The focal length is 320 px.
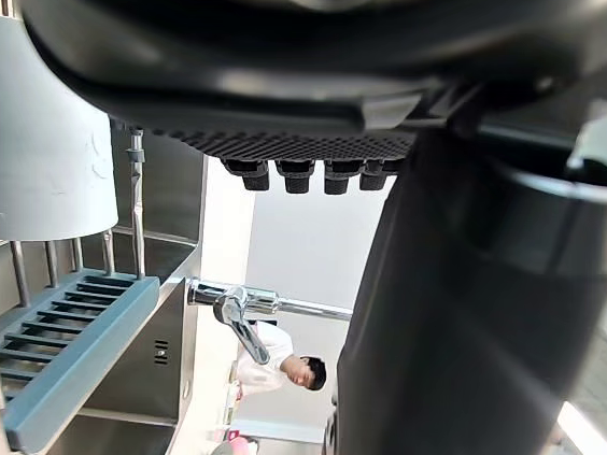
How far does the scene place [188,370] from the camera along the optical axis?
55.1 cm

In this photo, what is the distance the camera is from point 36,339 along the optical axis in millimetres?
221

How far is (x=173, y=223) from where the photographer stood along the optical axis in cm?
46.7

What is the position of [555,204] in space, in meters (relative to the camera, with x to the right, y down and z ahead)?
(0.033, -0.003, 0.042)

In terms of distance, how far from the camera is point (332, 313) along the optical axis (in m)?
0.506

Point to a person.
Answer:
[292, 370]

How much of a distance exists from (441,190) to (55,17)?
58mm

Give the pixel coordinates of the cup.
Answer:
(34, 147)

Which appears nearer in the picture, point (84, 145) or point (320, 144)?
point (320, 144)

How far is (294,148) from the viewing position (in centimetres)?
7.7

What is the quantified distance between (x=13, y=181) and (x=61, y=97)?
0.160 feet

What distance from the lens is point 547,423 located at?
0.047 meters

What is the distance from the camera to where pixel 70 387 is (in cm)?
20.1

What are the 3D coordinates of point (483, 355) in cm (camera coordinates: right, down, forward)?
(2.7, 1.9, 4.8)

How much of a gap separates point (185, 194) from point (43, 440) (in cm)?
32.7

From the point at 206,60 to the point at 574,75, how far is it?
4.9 centimetres

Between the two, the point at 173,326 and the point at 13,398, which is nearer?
the point at 13,398

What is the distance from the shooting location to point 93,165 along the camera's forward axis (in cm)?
19.0

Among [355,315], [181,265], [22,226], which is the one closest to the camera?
[355,315]
